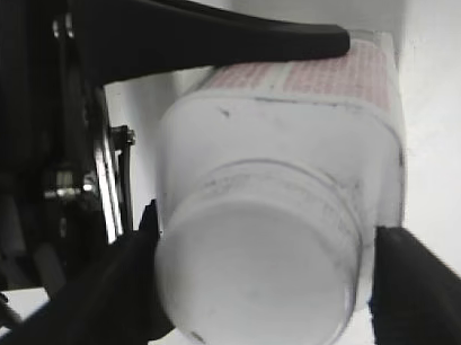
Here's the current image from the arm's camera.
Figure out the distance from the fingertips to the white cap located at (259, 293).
2.5 centimetres
